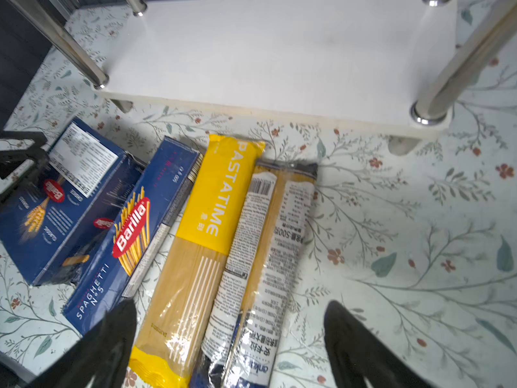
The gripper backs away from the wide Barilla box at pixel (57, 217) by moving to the right.
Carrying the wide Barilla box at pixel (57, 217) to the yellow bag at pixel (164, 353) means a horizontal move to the right in the frame.
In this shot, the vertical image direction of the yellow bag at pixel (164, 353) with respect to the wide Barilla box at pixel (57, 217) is down.
